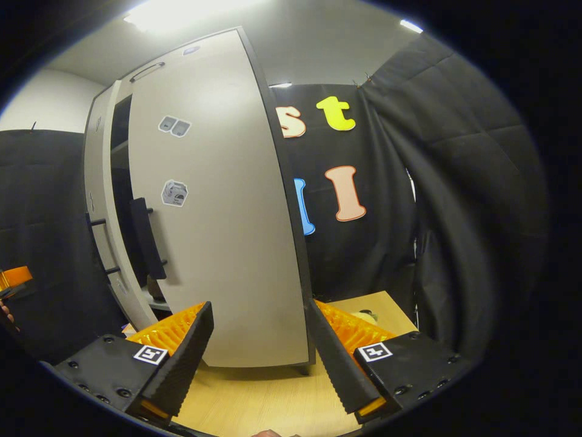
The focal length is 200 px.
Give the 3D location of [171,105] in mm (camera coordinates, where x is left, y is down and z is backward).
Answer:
(196, -231, -234)

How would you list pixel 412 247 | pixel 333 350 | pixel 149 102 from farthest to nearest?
pixel 412 247
pixel 149 102
pixel 333 350

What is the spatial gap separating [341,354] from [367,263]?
3.470 ft

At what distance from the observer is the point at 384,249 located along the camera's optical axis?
1012mm

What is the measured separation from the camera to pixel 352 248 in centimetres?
100.5

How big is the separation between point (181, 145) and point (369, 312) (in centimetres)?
85.8

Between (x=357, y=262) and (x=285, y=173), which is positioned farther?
(x=357, y=262)

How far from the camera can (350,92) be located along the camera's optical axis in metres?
1.022

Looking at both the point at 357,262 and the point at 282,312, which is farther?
the point at 357,262

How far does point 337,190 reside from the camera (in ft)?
3.258

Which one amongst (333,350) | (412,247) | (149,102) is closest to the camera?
(333,350)

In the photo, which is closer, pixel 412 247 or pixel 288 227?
pixel 288 227

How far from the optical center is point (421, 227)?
2.803ft

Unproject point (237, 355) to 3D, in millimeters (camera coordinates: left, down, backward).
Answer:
(99, 337, -305)

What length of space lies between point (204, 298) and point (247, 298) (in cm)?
7.5

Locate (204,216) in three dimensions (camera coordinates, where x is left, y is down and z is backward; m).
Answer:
(0.127, -0.004, -0.264)

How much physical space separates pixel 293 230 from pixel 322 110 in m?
1.061

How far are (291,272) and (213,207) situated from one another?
16.5 centimetres

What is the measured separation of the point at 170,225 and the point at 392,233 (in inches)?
41.37

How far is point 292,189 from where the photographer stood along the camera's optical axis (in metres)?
0.276

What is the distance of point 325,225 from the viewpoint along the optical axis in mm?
972

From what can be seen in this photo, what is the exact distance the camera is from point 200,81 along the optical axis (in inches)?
9.31

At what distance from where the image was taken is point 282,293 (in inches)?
11.61
